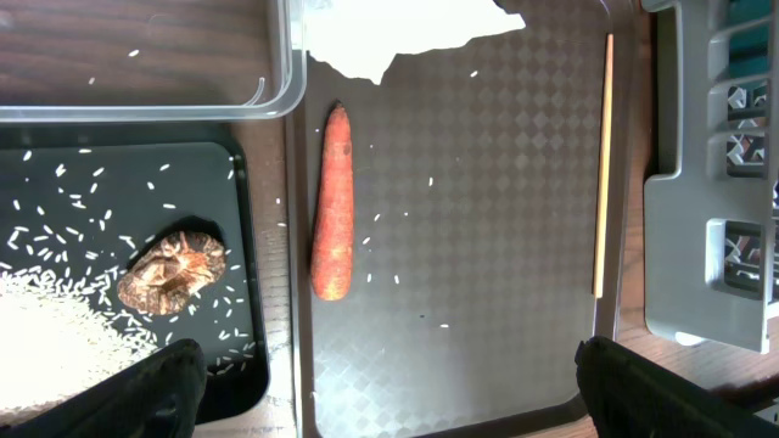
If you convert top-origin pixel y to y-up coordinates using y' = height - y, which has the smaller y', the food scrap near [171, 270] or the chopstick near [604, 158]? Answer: The food scrap
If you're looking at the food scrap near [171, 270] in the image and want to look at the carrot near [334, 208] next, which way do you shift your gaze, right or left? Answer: Right
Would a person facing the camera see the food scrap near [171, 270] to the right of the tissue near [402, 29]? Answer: Yes
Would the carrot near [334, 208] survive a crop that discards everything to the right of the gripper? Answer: Yes
